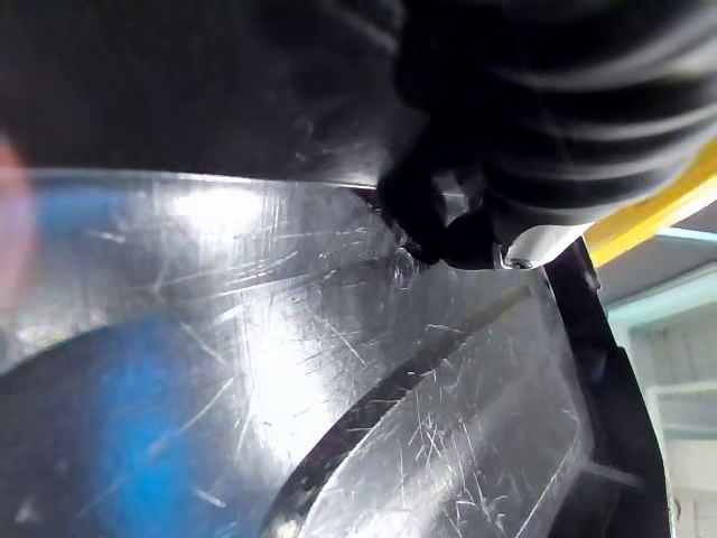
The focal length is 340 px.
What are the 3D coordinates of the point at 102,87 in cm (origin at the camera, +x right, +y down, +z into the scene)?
(-6.1, -4.4, 7.8)

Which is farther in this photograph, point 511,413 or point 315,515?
point 511,413

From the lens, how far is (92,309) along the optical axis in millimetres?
69

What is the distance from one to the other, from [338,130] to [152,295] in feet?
0.214

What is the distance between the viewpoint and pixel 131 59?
74 millimetres

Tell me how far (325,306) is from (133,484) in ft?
0.178

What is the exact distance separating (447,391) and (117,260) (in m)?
0.100

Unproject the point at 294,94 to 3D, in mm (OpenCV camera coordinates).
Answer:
(-19, -48, 88)

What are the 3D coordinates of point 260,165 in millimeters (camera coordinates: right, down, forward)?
(-28, -30, 88)

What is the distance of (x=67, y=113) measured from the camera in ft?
0.250

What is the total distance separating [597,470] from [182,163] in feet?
0.846

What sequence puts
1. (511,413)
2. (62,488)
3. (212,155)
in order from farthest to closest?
1. (511,413)
2. (212,155)
3. (62,488)

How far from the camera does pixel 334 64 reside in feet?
0.257

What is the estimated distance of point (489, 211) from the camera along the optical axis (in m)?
0.094

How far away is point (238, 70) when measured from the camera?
0.068 metres

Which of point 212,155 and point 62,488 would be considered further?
point 212,155

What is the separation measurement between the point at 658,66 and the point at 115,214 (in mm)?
106

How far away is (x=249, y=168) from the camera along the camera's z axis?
3.38 inches

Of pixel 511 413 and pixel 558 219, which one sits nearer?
pixel 558 219

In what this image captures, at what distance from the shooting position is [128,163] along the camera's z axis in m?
0.077

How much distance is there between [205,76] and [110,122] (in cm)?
2.6

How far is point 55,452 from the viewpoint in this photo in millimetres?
62

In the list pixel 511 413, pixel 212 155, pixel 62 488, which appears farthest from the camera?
pixel 511 413
